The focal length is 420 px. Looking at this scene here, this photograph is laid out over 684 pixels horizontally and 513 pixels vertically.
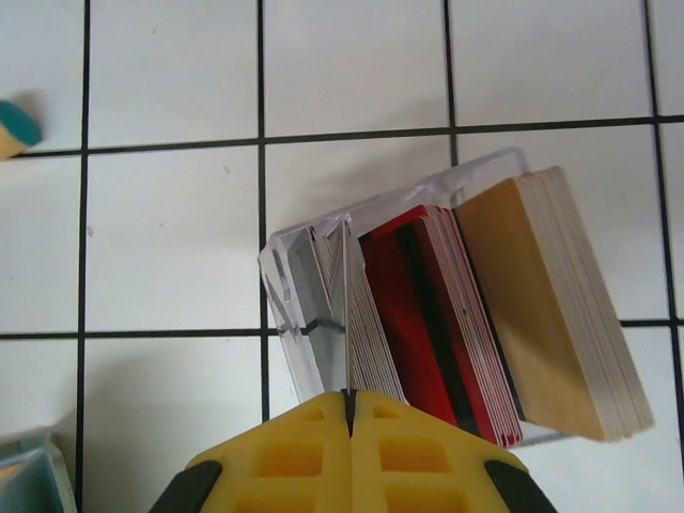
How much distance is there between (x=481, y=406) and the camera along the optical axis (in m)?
0.146

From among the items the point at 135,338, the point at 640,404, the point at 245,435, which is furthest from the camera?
the point at 135,338

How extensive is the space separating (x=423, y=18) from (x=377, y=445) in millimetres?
222

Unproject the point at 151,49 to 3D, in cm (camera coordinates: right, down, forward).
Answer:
(-10.5, -11.7, 23.2)

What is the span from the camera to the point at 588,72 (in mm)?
212

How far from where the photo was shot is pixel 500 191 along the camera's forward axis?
13.6 cm

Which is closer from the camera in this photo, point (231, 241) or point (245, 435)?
point (245, 435)

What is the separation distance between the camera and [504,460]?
0.206 ft

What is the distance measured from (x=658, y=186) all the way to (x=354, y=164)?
0.494ft

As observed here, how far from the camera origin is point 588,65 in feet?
0.696

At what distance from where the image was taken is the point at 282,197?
0.220 m

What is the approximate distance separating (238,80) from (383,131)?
3.27 inches

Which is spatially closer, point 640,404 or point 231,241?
point 640,404

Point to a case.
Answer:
(305, 278)

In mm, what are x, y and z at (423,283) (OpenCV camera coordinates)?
(30, 8, 153)

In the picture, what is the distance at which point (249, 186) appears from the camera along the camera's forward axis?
0.727ft

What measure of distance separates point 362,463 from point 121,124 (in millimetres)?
233

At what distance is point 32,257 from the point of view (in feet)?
0.750
